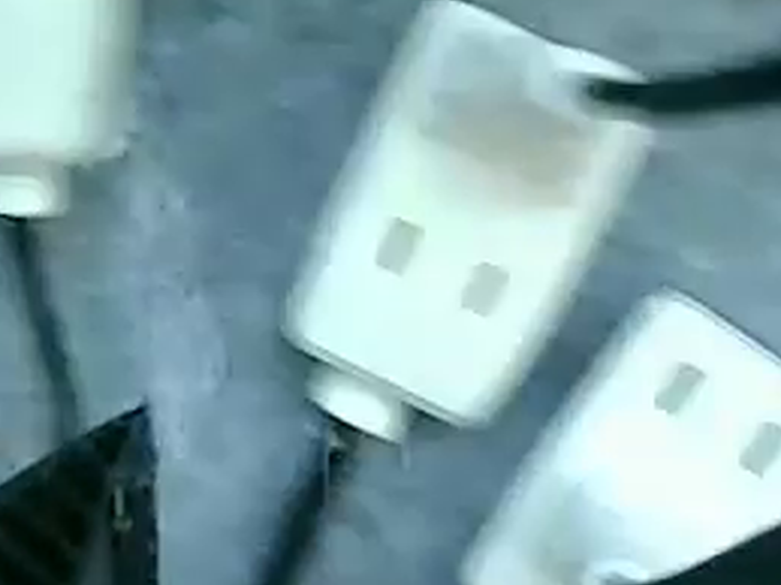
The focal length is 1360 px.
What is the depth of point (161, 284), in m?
0.194
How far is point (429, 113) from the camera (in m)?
0.165
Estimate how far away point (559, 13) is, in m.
0.183
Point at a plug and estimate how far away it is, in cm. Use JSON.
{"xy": [477, 197], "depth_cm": 16.7}
